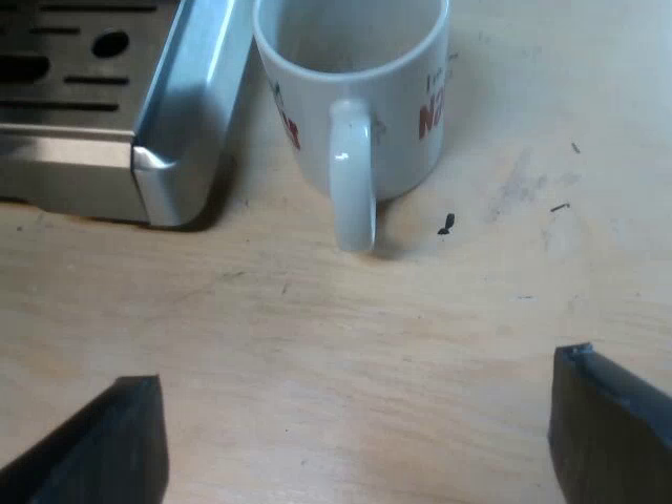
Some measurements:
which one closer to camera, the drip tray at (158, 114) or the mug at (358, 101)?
the mug
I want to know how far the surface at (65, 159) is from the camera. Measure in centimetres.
29.4 cm
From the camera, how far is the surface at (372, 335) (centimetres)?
29.7 cm
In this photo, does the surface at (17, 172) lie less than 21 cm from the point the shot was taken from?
no
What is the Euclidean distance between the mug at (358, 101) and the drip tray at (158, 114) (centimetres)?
10.1 cm
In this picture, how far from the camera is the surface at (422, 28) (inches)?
11.5 in
